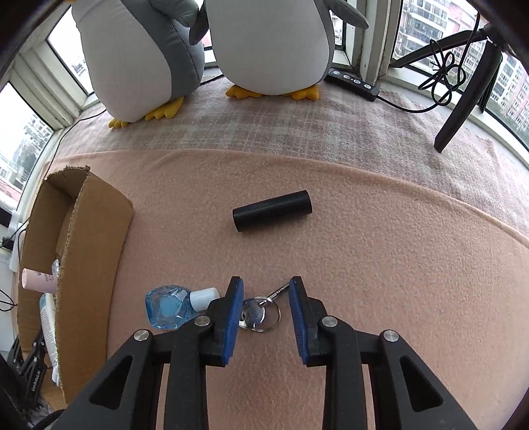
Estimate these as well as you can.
If you crop this photo a little at a time from the top edge, which of the black cylinder at (273, 210) or the black power strip gets cut off first?
A: the black cylinder
B: the black power strip
=> B
Which one, the black cylinder at (273, 210) or the black power strip, is not the rightmost of the two?
A: the black power strip
B: the black cylinder
=> B
Which way, right or left, would the black cylinder at (273, 210) travel in the picture if someone kicked it straight at the black power strip?
A: right
B: left
=> A
